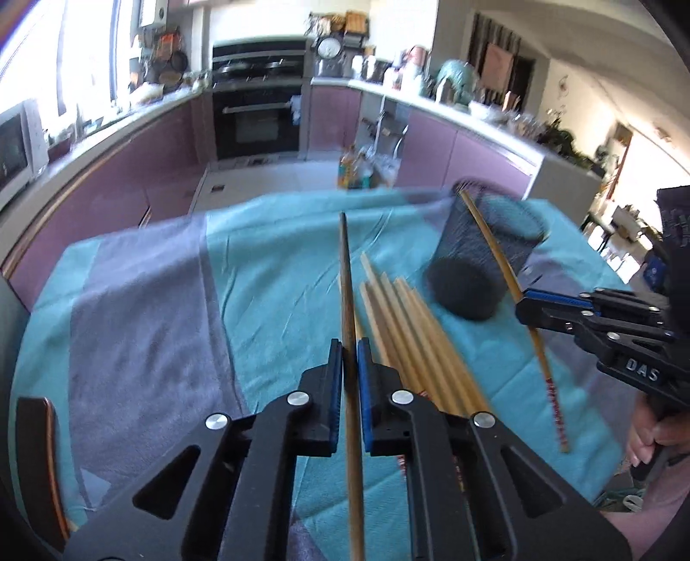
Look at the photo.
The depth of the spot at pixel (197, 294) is 195 millimeters.
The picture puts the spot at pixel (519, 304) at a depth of 133 millimeters.
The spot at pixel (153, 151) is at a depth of 836 millimeters.
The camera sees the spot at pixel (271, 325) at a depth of 192 millimeters.
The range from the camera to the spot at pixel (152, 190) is 867 millimeters.
